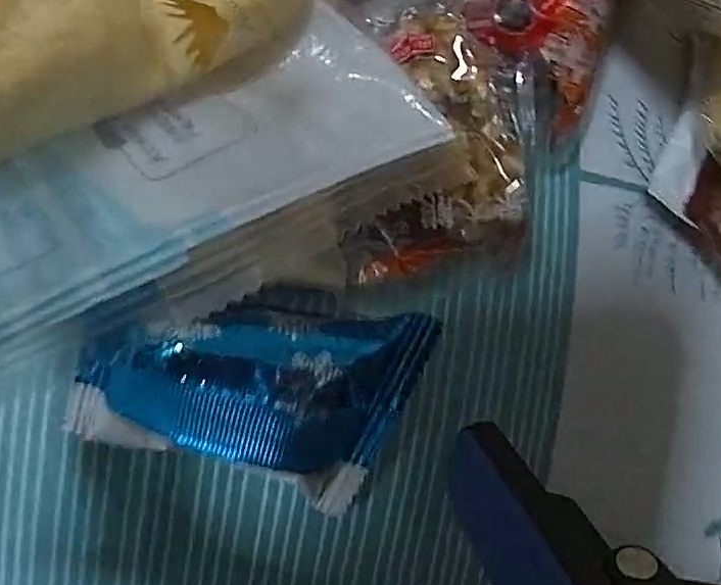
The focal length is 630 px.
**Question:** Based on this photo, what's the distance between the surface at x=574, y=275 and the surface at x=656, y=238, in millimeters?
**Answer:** 38 millimeters

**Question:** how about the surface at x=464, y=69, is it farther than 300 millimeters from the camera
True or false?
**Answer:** False

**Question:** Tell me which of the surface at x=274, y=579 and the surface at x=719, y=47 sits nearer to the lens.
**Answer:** The surface at x=274, y=579

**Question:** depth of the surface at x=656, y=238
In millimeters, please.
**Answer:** 190 millimeters

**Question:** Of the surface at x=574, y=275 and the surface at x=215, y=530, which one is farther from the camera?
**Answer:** The surface at x=574, y=275

